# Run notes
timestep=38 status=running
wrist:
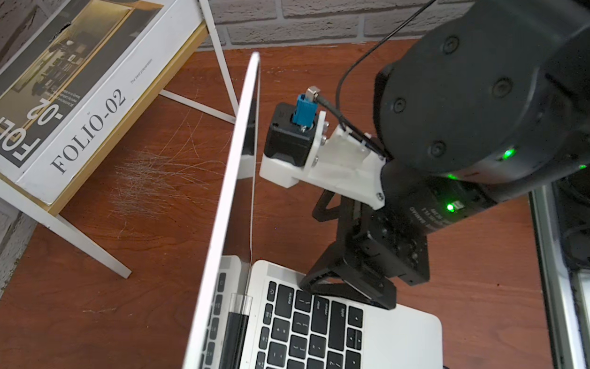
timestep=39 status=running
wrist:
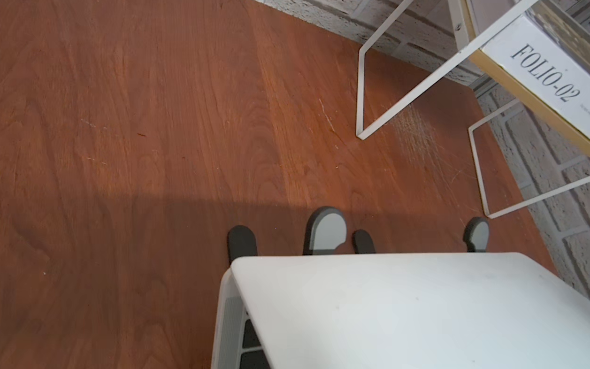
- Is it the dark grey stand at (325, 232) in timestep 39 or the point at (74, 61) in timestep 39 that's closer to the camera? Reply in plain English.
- The dark grey stand at (325, 232) in timestep 39, by the look of it.
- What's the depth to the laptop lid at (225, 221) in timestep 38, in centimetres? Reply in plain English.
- It's 7.7cm away.
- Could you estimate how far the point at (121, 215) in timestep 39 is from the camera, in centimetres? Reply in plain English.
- That's 25.6cm.
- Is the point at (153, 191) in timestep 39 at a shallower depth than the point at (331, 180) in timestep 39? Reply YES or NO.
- YES
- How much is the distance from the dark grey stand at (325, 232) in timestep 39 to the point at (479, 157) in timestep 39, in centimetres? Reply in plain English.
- I'd say 60.7cm.
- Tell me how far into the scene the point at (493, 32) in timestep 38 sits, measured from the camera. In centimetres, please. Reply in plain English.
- The camera is 13.6cm from the point at (493, 32) in timestep 38.
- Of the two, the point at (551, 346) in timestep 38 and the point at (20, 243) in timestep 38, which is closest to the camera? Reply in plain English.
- The point at (551, 346) in timestep 38, it seems.
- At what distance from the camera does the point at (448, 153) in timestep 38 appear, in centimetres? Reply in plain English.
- It's roughly 14.3cm from the lens.
